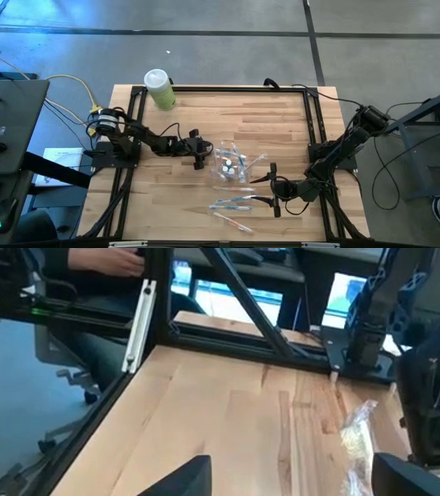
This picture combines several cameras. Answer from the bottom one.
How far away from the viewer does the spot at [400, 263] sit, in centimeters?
51.1 cm
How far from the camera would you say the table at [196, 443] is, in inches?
17.3 in
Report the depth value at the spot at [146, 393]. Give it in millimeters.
525 mm
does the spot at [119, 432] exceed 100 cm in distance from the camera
no
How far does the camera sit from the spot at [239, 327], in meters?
0.734 m
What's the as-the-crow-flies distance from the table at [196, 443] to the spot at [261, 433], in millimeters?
85 mm
